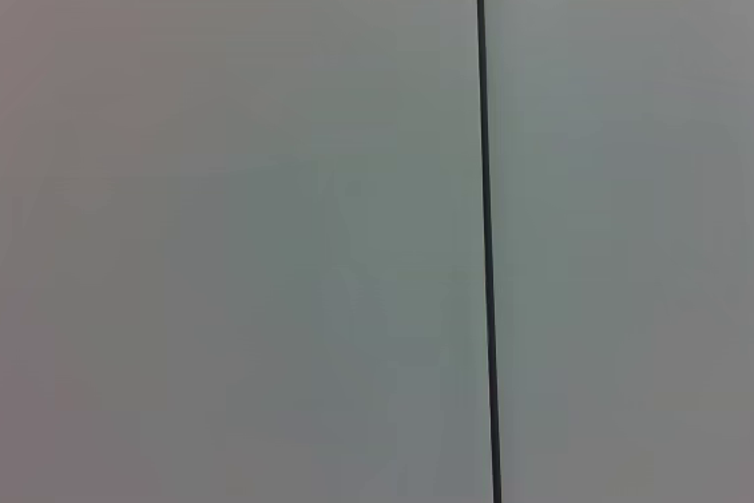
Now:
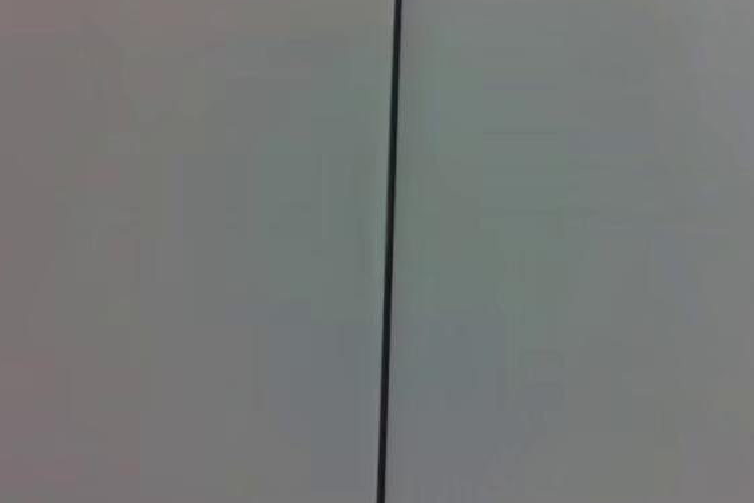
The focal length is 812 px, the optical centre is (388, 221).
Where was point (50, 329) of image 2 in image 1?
[182, 428]
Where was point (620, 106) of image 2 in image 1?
[691, 201]
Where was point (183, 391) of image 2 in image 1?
[303, 482]
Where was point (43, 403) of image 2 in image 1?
[178, 497]
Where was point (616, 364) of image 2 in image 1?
[709, 444]
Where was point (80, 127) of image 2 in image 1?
[205, 245]
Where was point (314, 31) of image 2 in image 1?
[406, 148]
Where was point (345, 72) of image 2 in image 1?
[435, 183]
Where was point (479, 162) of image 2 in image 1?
[562, 258]
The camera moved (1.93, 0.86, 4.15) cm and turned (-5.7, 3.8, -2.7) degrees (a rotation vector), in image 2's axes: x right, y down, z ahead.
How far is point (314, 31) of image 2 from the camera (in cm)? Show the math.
In image 1: (406, 148)
Lens distortion: small
With the camera's turn undone = (406, 148) rotated by (5.7, -3.8, 2.7) degrees = (357, 65)
Parallax in x = 357 − 314 = 43 px
Pixels from centre = 357 − 388 = -31 px
Depth = (focal length × move right − pixels from centre × move ahead) / parallax = (812 × 1.93 − (-31) × 4.15) / 43 = (1567.16 − (-128.65)) / 43 = 1695.81 / 43 = 39.4 cm
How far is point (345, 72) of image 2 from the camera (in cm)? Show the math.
In image 1: (435, 183)
Lens distortion: small
With the camera's turn undone = (435, 183) rotated by (5.7, -3.8, 2.7) degrees = (385, 103)
Parallax in x = 385 − 345 = 40 px
Pixels from centre = 385 − 388 = -3 px
Depth = (focal length × move right − pixels from centre × move ahead) / parallax = (812 × 1.93 − (-3) × 4.15) / 40 = (1567.16 − (-12.45)) / 40 = 1579.61 / 40 = 39.5 cm
